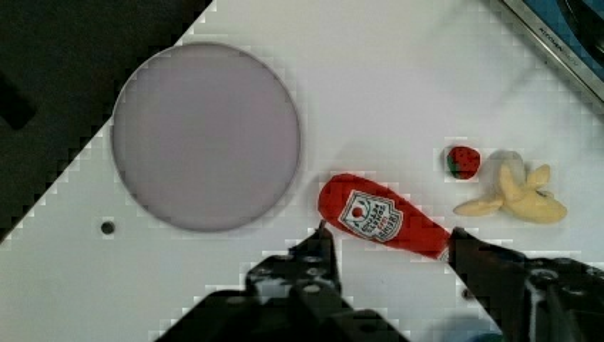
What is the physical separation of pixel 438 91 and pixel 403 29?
93mm

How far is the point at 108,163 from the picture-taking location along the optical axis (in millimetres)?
535

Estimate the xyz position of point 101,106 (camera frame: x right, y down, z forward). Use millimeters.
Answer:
(-591, -172, 1261)

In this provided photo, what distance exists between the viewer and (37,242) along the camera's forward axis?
52.8 centimetres

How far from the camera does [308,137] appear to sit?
56.4 centimetres

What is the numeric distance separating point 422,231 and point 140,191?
13.65 inches

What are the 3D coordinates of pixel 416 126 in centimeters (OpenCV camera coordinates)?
(14.3, -5.3, 58.3)

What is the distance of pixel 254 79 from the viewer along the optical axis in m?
0.55

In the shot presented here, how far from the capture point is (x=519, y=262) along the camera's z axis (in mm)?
132

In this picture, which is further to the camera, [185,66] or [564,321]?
[185,66]

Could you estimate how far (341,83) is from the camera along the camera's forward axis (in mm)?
565

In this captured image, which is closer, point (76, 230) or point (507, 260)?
point (507, 260)

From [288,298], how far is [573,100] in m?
0.62

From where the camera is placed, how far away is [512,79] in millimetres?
591

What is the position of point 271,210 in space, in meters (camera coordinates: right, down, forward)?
(-0.048, 0.057, 0.567)

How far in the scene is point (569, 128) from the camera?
59.7 centimetres

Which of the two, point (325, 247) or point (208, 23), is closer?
point (325, 247)

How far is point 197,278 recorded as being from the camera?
0.56m

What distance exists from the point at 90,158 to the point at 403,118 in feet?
1.29

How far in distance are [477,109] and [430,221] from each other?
169 millimetres
